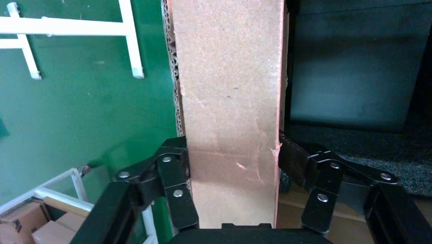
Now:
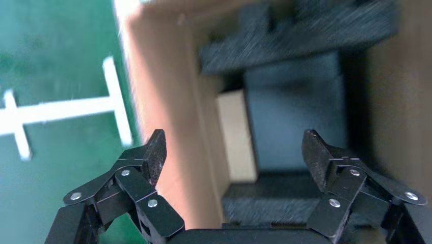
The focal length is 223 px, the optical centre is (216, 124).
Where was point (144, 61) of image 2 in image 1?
out of view
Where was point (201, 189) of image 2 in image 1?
hidden
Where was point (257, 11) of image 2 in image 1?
out of view
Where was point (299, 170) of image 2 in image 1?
[340, 122]
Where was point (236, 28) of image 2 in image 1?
out of view
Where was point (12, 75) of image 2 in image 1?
out of view
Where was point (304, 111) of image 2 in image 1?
[368, 48]
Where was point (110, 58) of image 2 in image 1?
out of view
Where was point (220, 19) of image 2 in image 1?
out of view
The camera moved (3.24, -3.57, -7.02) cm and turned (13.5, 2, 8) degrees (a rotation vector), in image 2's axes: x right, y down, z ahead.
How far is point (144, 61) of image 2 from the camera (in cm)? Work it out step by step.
Same point in image 1: out of view, so can't triangulate
Estimated depth: about 25.6 cm
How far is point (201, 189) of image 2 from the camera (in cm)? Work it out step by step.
Same point in image 1: hidden, so can't triangulate
Estimated depth: about 36.6 cm
